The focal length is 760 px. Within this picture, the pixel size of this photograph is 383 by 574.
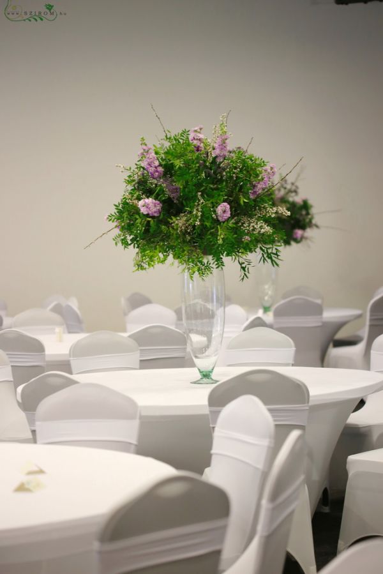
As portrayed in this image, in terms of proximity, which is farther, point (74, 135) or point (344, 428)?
point (74, 135)

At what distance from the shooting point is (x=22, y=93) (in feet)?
31.2

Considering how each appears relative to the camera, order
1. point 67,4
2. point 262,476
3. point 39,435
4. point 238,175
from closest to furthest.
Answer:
1. point 262,476
2. point 39,435
3. point 238,175
4. point 67,4

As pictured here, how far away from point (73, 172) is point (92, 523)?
815cm

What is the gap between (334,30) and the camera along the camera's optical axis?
9.76 meters

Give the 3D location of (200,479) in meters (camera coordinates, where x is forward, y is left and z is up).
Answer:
(1.60, -0.02, -0.41)

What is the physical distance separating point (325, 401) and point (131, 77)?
7.37 m

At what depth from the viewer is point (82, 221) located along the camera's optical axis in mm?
9586

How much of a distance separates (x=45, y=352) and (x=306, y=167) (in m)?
5.82

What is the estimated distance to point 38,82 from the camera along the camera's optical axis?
31.3 feet

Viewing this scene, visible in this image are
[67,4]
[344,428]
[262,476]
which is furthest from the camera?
[67,4]

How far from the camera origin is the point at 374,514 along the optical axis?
3094mm

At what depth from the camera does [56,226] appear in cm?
958

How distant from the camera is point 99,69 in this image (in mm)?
9594

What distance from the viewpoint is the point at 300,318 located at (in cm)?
670

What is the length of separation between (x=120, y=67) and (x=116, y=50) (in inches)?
8.5

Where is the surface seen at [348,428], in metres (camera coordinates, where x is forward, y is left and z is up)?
(3.87, -0.80, -0.72)

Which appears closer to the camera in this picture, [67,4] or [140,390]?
[140,390]

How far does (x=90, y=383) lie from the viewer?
2.65 metres

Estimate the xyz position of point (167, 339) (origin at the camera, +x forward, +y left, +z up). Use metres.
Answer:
(4.86, 0.15, -0.34)

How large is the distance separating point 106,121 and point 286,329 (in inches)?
167

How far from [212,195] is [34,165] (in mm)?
6810

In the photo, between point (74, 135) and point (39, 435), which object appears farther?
point (74, 135)
